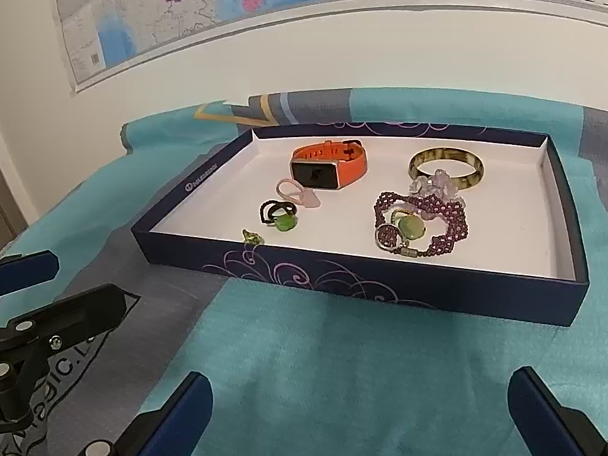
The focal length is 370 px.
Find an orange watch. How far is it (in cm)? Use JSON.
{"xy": [331, 163], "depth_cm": 27.2}
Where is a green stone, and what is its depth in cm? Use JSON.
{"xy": [410, 225], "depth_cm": 22.6}
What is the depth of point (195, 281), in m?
0.230
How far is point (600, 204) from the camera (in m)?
0.237
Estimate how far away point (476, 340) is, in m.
0.170
